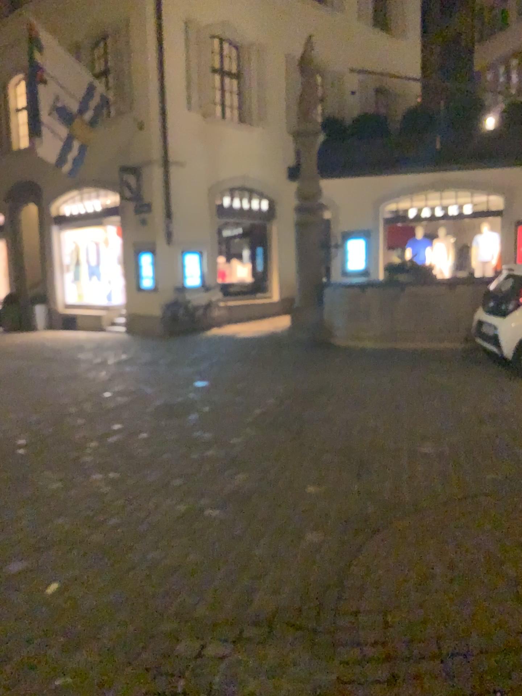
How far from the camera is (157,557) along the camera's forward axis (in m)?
3.08

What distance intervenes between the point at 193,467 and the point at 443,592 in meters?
2.17

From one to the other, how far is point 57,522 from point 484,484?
2.75 m

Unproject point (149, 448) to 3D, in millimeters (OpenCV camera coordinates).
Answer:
(-905, 888, 4824)

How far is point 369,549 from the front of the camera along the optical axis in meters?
3.12

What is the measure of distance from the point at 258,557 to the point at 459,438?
8.26 ft

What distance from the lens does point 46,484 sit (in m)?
4.15

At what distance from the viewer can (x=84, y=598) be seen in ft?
8.97

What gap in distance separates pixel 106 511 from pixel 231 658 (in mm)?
1600

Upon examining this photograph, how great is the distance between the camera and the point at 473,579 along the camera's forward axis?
278cm

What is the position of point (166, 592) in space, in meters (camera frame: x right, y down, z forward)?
(-0.44, 1.19, 2.76)

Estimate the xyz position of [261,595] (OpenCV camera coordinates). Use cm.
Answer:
(1, 118, 273)

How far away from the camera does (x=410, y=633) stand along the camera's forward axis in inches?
95.5

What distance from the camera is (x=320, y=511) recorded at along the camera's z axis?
3.61 meters

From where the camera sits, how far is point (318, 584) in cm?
281

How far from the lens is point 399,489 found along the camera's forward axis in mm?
3906
